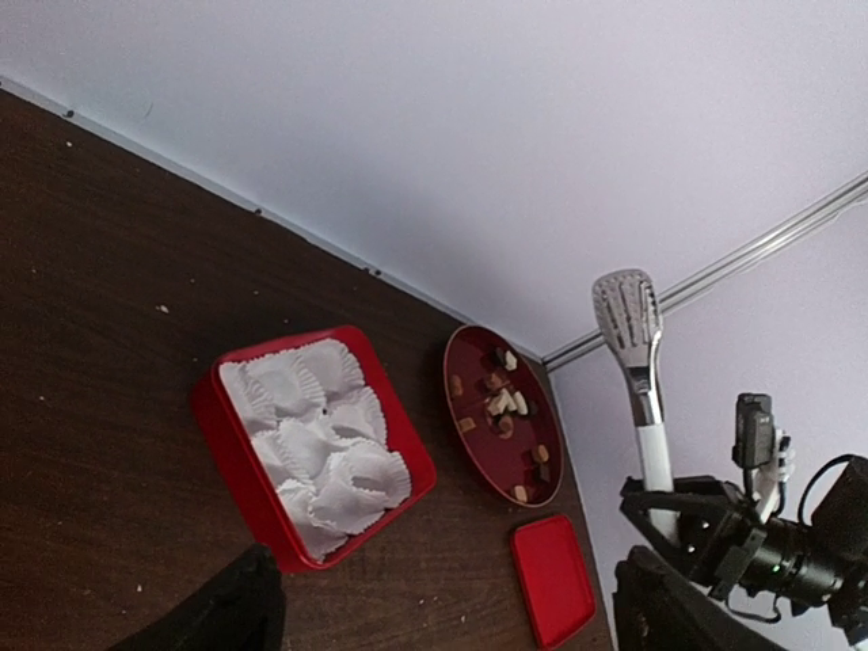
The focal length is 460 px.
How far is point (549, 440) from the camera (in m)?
0.771
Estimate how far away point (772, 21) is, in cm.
37.9
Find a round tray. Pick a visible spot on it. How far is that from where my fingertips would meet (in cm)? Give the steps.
Where the fingertips would meet: at (450, 576), depth ≈ 9.3 cm
Round tray: at (505, 461), depth ≈ 66.1 cm
Ahead = object depth − fingertip depth = 66.1 − 9.3 = 56.8 cm
Right of the fingertips ≈ 8.7 cm
Down from the fingertips ≈ 12.9 cm
Total distance = √(ahead² + right² + down²) = √(56.8² + 8.7² + 12.9²) = 58.9 cm
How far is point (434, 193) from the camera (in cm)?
57.7
